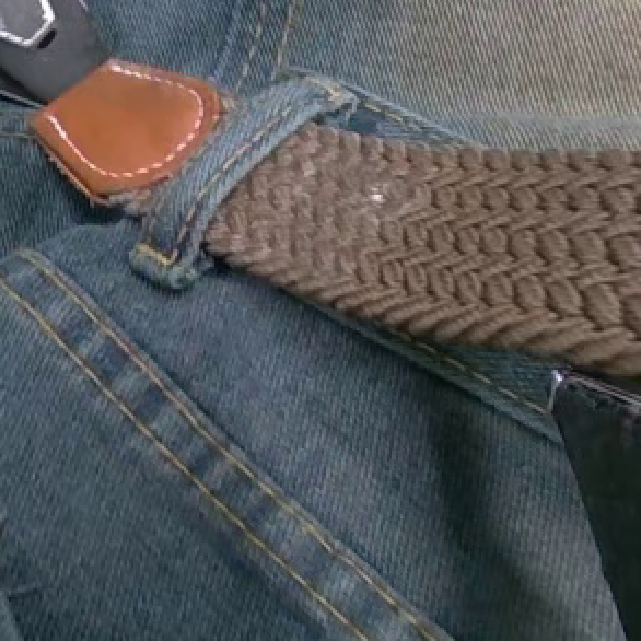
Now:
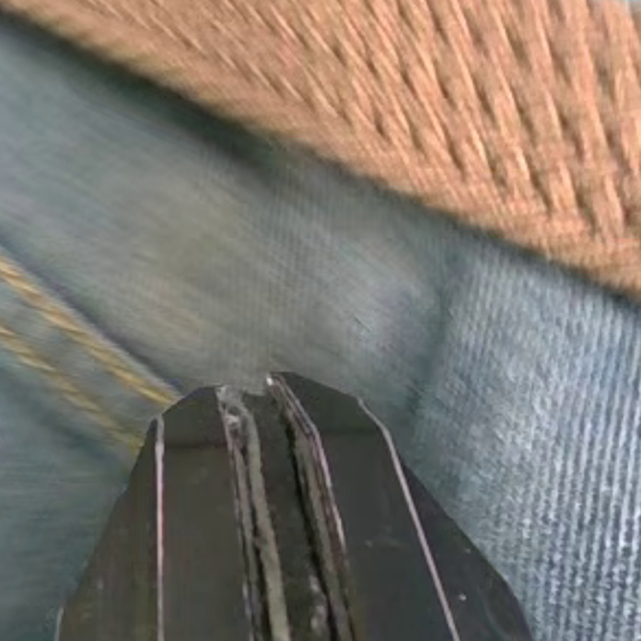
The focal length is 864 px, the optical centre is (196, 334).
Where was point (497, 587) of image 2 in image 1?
on the gripper
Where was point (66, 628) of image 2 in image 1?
on the gripper
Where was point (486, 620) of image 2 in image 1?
on the gripper
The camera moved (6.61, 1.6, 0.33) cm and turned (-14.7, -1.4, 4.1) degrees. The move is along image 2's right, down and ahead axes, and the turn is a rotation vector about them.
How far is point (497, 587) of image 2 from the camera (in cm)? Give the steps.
In image 1: it moves with the camera, so can't triangulate
Depth ≈ 6.4 cm
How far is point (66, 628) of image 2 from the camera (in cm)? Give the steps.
In image 1: it moves with the camera, so can't triangulate
Depth ≈ 6.2 cm
